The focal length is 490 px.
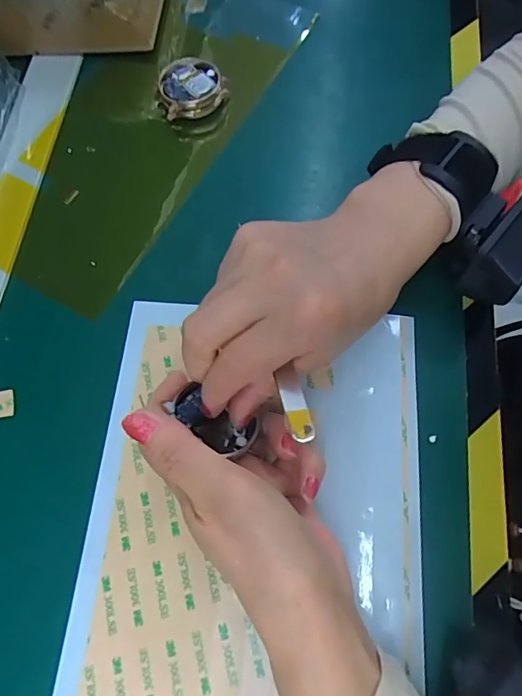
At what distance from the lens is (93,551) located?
0.257 meters

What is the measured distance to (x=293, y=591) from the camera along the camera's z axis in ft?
0.592

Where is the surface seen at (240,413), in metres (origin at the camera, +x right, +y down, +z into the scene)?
(-0.009, 0.031, 0.231)

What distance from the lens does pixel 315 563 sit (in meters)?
0.188

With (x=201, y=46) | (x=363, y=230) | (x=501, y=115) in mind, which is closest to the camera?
(x=363, y=230)

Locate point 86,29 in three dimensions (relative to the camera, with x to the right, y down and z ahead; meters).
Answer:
(-0.126, -0.229, 0.345)

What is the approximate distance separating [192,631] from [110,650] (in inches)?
1.58

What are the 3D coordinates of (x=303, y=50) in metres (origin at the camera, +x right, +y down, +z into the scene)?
(0.033, -0.232, 0.372)

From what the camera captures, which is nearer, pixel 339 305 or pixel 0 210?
pixel 339 305

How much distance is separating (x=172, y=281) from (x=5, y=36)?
0.236 metres

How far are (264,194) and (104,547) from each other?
0.231m

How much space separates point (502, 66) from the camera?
0.261 metres

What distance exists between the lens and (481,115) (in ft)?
0.841

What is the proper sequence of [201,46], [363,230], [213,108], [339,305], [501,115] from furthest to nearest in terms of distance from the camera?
[201,46], [213,108], [501,115], [363,230], [339,305]

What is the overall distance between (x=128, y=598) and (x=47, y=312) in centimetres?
17.0

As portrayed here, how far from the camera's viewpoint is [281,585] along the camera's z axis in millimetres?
181

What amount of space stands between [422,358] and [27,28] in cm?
35.8

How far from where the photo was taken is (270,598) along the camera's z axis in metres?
0.182

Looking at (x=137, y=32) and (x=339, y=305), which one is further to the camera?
(x=137, y=32)

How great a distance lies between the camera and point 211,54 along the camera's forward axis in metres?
0.383

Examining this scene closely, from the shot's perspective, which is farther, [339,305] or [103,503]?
[103,503]

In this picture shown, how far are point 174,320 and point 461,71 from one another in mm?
325

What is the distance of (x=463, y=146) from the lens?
0.244 meters
